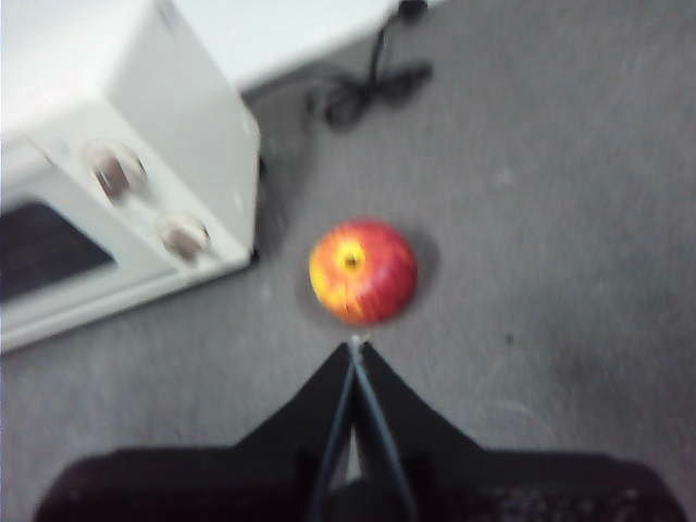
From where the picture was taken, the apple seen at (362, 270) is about 32.7 centimetres away.
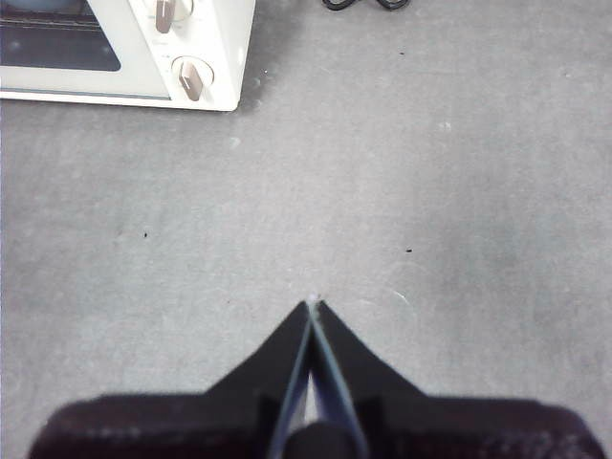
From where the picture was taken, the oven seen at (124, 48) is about 36.2 centimetres away.
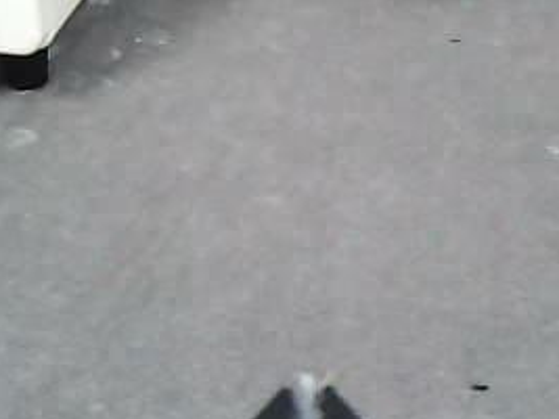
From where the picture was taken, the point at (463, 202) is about 36.0 centimetres away.
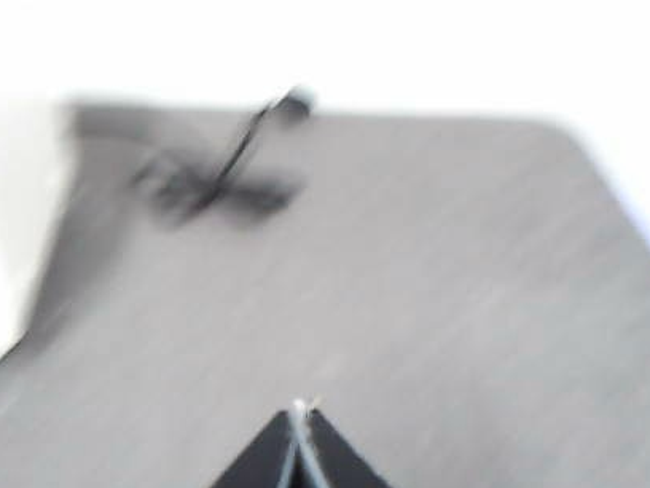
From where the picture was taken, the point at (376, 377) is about 51.7 centimetres away.
